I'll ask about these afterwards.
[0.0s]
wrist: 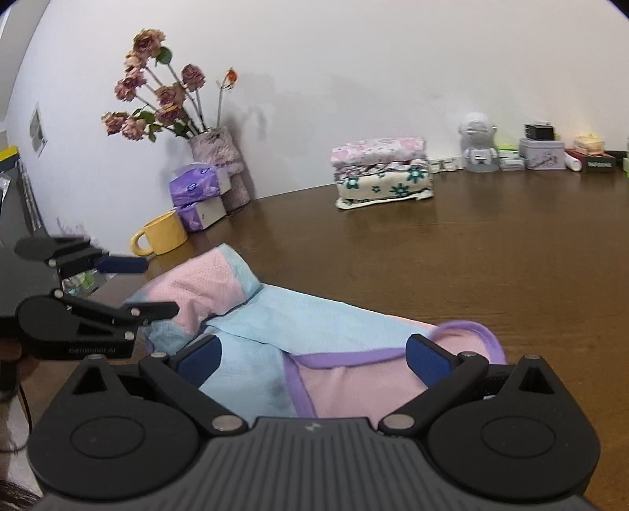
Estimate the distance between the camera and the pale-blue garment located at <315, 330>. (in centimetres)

23.5

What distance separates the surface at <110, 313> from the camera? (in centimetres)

16.7

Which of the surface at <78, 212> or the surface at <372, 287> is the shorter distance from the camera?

surface at <372, 287>

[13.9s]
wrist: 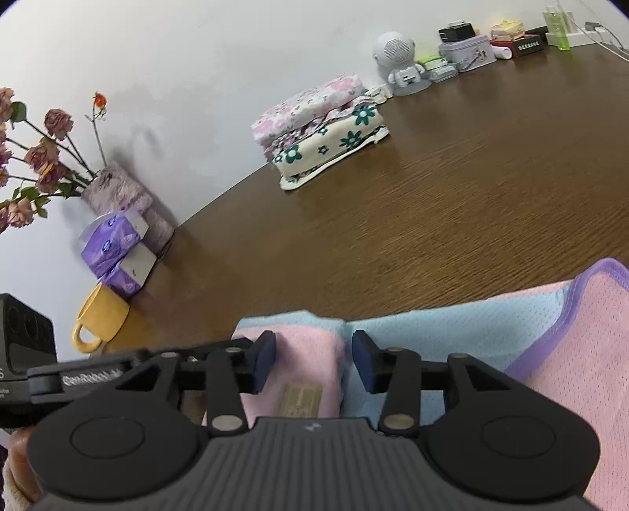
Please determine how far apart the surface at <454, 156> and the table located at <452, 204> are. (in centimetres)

8.3

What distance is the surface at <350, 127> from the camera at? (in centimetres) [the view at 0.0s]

67.5

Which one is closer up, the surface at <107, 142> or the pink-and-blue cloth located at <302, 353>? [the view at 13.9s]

pink-and-blue cloth located at <302, 353>

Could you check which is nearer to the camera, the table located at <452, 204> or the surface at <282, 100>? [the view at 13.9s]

table located at <452, 204>

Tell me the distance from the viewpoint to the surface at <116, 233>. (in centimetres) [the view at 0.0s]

130.4

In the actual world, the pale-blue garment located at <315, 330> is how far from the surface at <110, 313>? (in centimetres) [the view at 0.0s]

15.9

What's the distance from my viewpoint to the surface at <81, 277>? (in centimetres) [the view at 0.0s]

141.5

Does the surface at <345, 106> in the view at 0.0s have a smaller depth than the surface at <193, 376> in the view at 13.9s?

no

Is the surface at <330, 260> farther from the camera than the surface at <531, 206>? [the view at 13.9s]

yes

